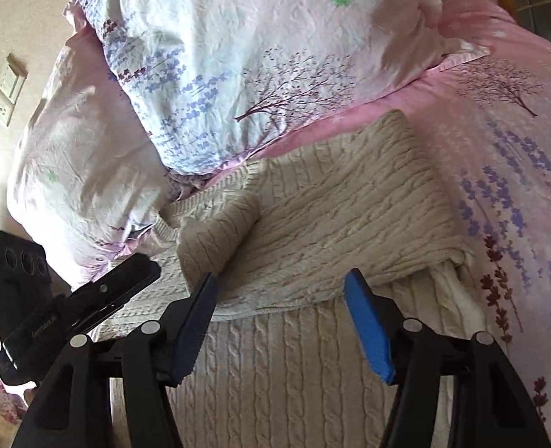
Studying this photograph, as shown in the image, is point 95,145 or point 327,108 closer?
point 327,108

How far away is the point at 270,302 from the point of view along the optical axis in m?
0.20

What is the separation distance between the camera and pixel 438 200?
14.6cm

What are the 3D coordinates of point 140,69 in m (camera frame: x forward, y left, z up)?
(0.249, 0.169, 0.187)

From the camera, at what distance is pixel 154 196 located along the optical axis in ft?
1.24

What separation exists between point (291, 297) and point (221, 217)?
0.313 feet

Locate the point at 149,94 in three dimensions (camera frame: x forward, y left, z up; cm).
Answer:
(26.7, 15.7, 15.7)

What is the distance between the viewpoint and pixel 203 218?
33.8 cm

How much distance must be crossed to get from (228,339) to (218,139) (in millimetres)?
226

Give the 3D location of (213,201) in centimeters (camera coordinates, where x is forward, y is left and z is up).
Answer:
(34.1, 8.3, 3.0)

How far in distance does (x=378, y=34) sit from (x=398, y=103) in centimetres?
8.0

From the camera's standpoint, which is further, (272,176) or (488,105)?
(272,176)

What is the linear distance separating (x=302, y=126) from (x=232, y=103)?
0.09 m

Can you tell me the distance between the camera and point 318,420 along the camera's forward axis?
0.13m

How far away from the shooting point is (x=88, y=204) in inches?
14.01

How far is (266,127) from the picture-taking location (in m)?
0.29

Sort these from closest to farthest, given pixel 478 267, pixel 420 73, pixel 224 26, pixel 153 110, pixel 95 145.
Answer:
pixel 478 267, pixel 224 26, pixel 420 73, pixel 153 110, pixel 95 145

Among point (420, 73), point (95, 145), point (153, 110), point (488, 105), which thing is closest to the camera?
point (488, 105)

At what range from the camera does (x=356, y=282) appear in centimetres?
10.5

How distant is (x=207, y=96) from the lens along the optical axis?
0.26 metres

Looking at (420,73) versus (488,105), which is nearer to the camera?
(488,105)

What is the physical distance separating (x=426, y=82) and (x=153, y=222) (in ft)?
1.48

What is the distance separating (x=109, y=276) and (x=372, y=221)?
0.613 feet
